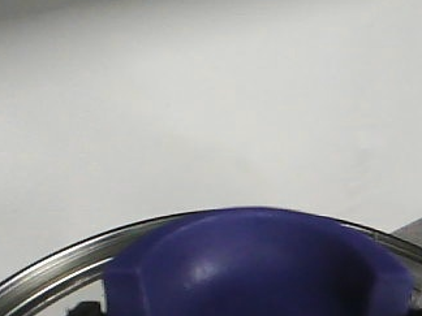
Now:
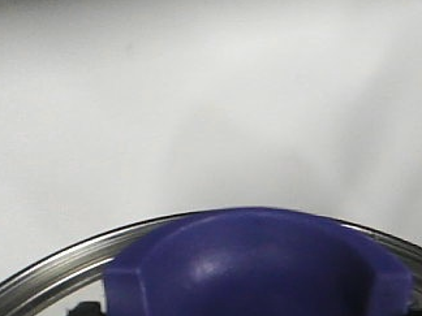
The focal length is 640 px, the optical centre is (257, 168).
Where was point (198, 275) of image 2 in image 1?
moved
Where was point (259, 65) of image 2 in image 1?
[127, 98]
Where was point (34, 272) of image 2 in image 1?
moved
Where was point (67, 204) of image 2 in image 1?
out of view
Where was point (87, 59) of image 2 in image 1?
out of view
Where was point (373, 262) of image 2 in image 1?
on the gripper
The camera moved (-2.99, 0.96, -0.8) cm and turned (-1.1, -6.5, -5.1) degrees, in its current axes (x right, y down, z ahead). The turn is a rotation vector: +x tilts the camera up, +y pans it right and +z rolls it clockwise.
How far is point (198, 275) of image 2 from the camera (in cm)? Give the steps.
In image 1: it moved, so can't triangulate
Depth ≈ 12.8 cm
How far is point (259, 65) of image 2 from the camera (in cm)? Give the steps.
In image 1: (127, 98)
Lens distortion: small
With the camera's turn undone = (127, 98) rotated by (1.1, 6.5, 5.1) degrees = (208, 79)
Disparity in x = 208 - 259 = -51 px
Pixels from centre = 208 - 257 = -49 px
Depth = (focal length × move right - pixels from centre × move ahead) / disparity = (640 × (-2.99) - (-49) × (-0.8)) / (-51) = (-1913.6 - 39.2) / (-51) = -1952.8 / (-51) = 38.3 cm
